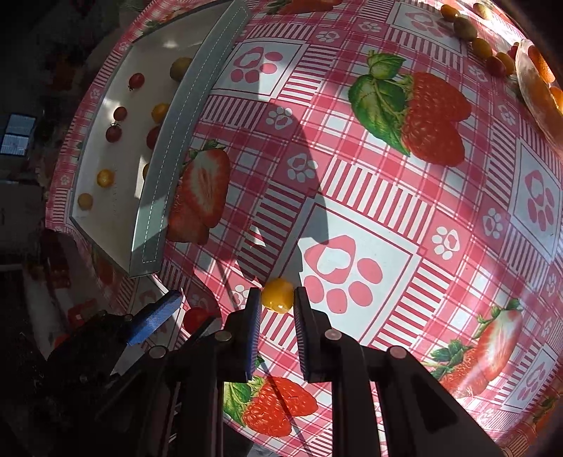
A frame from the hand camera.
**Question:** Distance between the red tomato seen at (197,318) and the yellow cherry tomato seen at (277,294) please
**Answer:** About 0.061 m

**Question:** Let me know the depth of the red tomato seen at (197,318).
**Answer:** About 0.135 m

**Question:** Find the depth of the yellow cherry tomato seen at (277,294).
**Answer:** About 0.121 m

